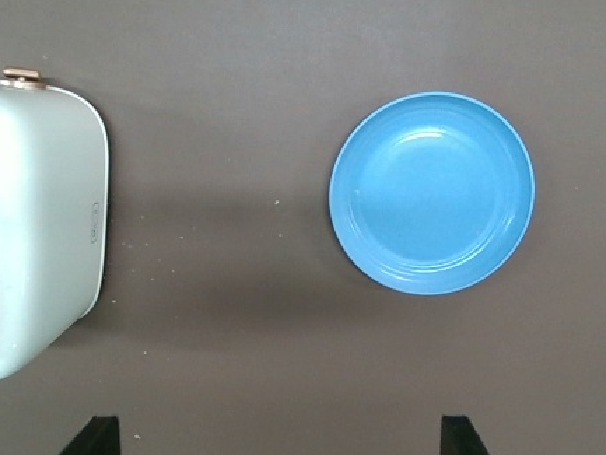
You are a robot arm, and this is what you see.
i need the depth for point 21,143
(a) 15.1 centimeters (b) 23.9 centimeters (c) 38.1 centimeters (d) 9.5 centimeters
(c) 38.1 centimeters
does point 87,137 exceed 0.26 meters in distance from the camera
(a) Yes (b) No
(a) Yes
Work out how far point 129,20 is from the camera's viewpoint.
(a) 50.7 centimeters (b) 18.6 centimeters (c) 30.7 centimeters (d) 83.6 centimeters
(a) 50.7 centimeters
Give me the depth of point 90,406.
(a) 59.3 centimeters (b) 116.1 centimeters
(a) 59.3 centimeters
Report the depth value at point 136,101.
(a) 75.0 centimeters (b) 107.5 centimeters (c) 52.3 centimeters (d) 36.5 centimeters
(c) 52.3 centimeters
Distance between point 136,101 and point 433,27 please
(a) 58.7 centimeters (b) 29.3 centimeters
(b) 29.3 centimeters
